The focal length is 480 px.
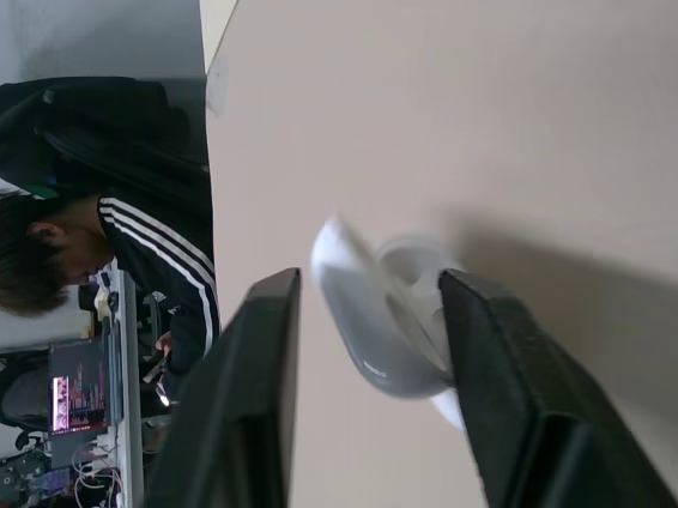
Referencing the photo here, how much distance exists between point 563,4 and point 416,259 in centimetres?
6.9

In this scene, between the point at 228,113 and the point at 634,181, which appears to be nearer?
the point at 634,181

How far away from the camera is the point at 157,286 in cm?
91.8

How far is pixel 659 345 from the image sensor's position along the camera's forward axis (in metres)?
0.089

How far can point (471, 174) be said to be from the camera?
0.125 m

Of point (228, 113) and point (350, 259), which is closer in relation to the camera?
point (350, 259)

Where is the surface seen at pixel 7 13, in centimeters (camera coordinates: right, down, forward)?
(-59.0, -42.9, 81.6)

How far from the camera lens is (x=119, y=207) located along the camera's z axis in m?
0.878

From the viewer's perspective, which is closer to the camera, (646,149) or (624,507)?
(624,507)

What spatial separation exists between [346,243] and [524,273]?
1.72 inches

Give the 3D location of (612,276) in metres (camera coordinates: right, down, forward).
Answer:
(0.055, 0.004, 0.096)

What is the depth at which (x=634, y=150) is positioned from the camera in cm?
9.4

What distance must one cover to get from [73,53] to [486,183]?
1008 millimetres

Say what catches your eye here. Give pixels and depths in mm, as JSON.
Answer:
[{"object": "white case", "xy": [389, 318], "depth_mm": 89}]

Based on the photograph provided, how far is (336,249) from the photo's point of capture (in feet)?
0.317

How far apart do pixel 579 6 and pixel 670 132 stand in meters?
0.036

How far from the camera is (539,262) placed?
107 millimetres

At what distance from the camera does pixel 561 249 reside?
0.341 feet
